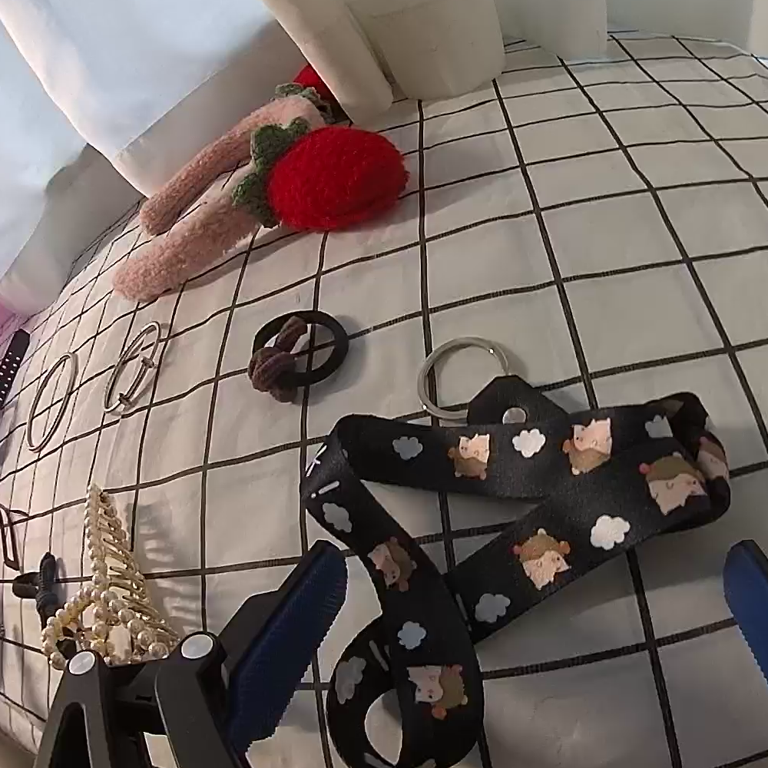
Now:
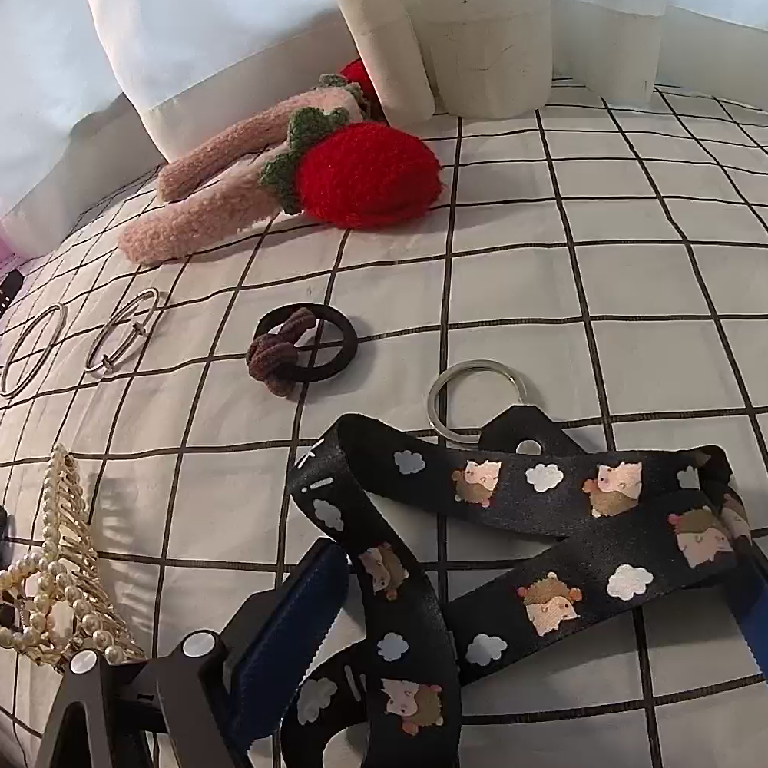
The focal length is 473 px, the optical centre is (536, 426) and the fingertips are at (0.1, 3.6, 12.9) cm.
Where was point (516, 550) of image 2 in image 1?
[510, 513]
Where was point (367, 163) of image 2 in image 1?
[330, 168]
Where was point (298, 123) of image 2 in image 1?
[259, 142]
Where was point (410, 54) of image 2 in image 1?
[357, 49]
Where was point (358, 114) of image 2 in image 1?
[318, 117]
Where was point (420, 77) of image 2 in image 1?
[372, 70]
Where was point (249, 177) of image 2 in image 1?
[223, 201]
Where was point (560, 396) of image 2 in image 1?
[540, 361]
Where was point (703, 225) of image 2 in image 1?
[669, 169]
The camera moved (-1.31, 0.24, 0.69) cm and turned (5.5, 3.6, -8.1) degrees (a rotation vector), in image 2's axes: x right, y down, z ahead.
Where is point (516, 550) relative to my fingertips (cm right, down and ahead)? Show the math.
Same point in image 1: (510, 513)
Lens distortion: small
With the camera's turn undone = (510, 513) rotated by (-5.5, -3.6, 8.1) degrees = (464, 555)
Disparity in x = 464 - 516 = -52 px
Pixels from centre = 464 - 536 = -72 px
Depth = (focal length × move right - pixels from centre × move ahead) / disparity = (473 × (-1.31) - (-72) × 0.69) / (-52) = (-619.63 - (-49.68)) / (-52) = -569.95 / (-52) = 11.0 cm
Right of the camera = (x - centre x) × depth / focal length = (516 - 536) × 11.0 / 473 = -0.5 cm
Down from the camera = (y - centre y) × depth / focal length = (550 - 426) × 11.0 / 473 = 2.9 cm
Offset = (right, down, depth) - fingertips = (-0.5, 2.9, 11.0) - (0.1, 3.6, 12.9) = (-0.6, -0.7, -1.9) cm
Between the fingers? maybe
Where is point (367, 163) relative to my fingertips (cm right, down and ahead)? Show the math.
Same point in image 1: (330, 168)
Lens distortion: too large to triangulate
Depth by eye ≈ 16.3 cm
Right of the camera ≈ -6.9 cm
Down from the camera ≈ -10.8 cm
Offset = (right, down, depth) - fingertips = (-6.9, -10.8, 16.3) - (0.1, 3.6, 12.9) = (-7.0, -14.4, 3.4) cm
Between the fingers? no
